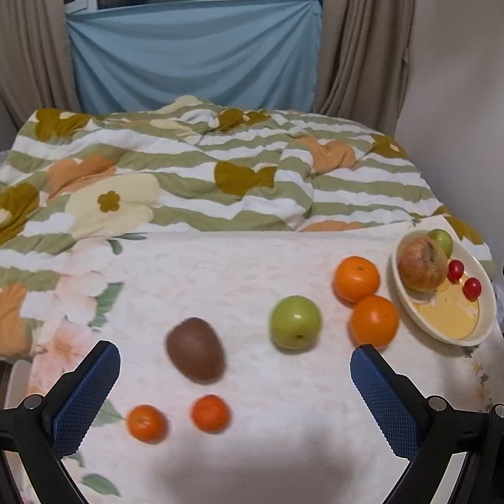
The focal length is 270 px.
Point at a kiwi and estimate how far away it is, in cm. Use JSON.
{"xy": [195, 349], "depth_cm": 24.2}
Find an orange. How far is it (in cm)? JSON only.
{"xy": [375, 315], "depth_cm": 25.3}
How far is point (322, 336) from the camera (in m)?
0.289
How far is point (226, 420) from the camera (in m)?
0.217
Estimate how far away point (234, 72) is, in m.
1.175
